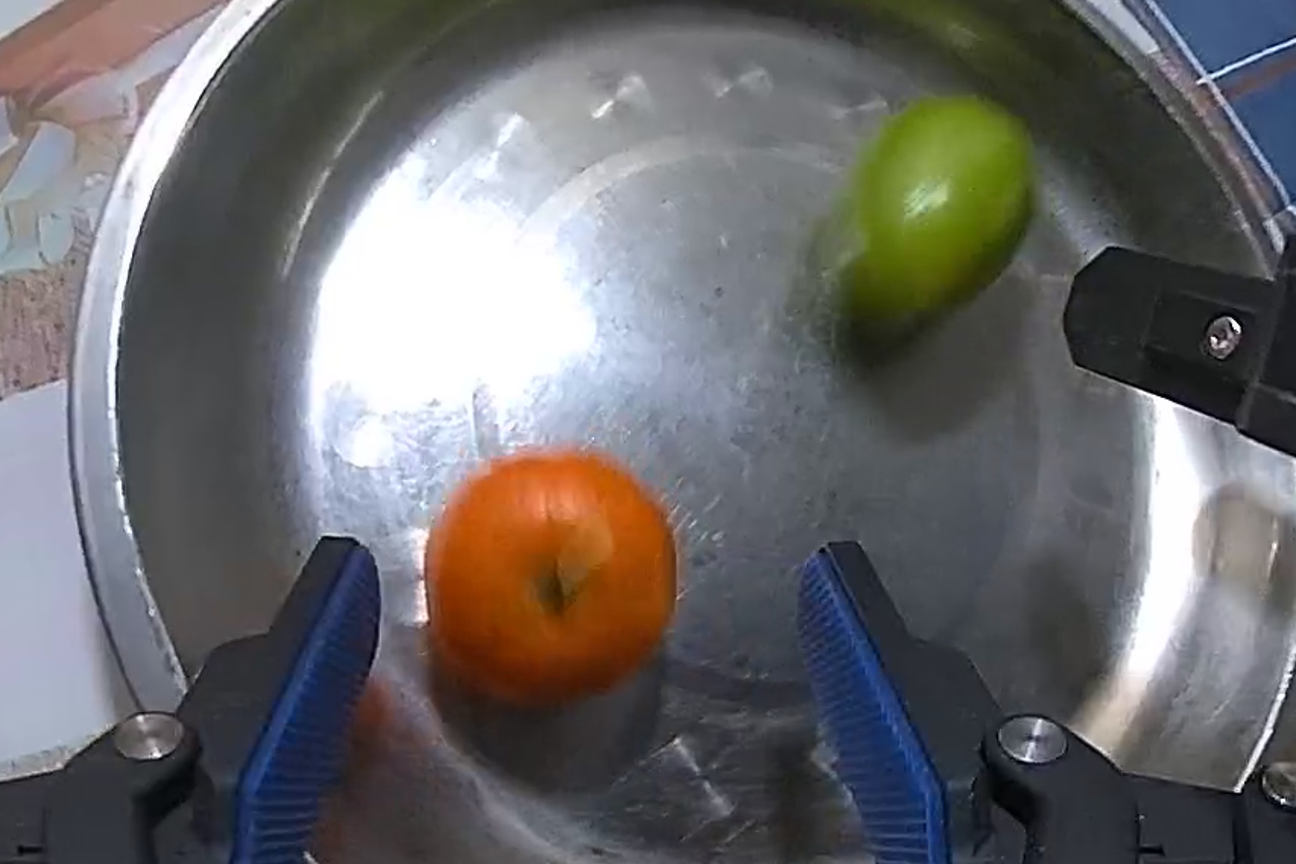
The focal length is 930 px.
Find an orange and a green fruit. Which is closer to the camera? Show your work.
Orange: pixel (550, 553), depth ≈ 12.3 cm
Green fruit: pixel (939, 210), depth ≈ 15.8 cm
Comparison: 12.3 < 15.8
Answer: orange
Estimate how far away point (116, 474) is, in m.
0.11
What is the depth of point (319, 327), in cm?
15.9
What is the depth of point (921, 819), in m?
0.07
